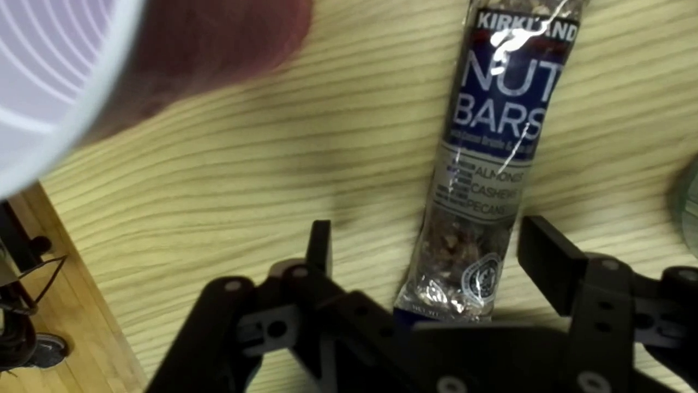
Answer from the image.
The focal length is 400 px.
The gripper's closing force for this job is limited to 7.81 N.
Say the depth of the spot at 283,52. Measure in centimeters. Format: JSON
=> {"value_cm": 16.1}
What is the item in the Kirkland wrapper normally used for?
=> It is normally eaten as a snack.
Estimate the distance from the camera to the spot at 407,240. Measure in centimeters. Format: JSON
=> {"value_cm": 17.9}
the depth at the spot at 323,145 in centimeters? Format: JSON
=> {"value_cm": 17.3}
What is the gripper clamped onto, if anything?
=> Nothing, its fingers are apart
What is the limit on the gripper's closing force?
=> 7.81 N
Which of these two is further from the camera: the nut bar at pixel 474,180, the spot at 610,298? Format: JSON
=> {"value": "nut bar at pixel 474,180"}
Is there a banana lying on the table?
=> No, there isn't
